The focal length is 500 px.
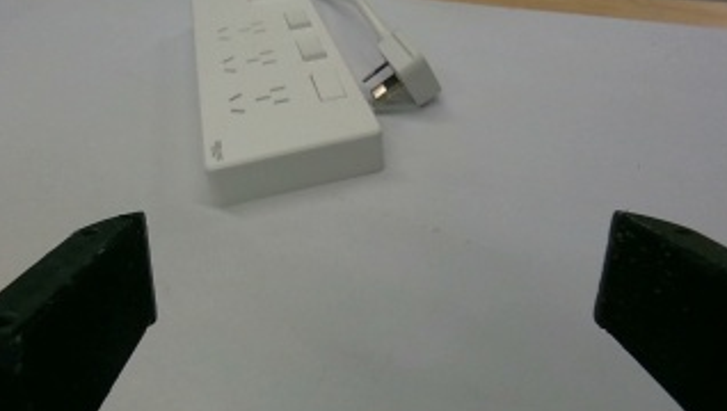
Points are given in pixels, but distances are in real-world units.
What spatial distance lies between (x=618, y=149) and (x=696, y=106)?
6.2 cm

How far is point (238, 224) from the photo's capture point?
228 millimetres

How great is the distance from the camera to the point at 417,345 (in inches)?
7.14

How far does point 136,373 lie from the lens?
0.576 feet

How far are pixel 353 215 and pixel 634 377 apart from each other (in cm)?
12.3

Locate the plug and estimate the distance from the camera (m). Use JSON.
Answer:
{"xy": [401, 76], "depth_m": 0.267}

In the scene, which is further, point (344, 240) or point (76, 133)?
point (76, 133)

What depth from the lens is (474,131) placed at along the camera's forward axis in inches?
10.70

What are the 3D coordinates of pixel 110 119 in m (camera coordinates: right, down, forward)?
(-0.158, -0.054, 0.298)

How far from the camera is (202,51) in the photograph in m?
0.304

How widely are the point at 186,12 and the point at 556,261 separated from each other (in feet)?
1.175

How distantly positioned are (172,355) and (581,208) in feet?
0.597

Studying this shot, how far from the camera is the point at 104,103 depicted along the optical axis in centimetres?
31.2

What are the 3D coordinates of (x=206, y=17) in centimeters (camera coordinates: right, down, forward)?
(-11.0, -13.2, 33.9)

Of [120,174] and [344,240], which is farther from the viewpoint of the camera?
[120,174]

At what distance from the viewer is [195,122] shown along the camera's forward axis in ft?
0.955

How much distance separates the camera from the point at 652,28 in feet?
1.122
